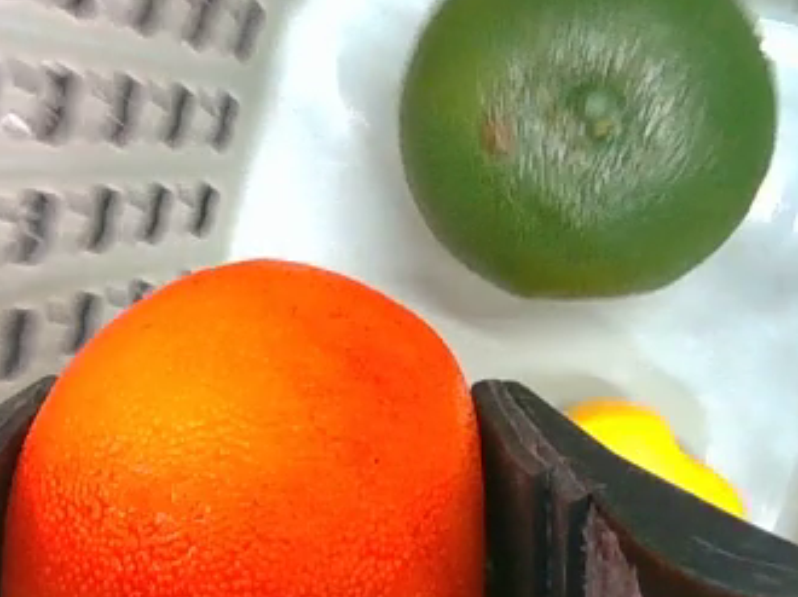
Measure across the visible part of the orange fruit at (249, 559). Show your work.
Physical size ≈ 3.8 cm
Endpoints: (3, 559), (482, 559)
Size in the image = 482 − 3 = 479 px
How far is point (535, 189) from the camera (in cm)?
18.2
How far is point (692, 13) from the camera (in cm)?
17.5
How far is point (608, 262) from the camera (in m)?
0.19
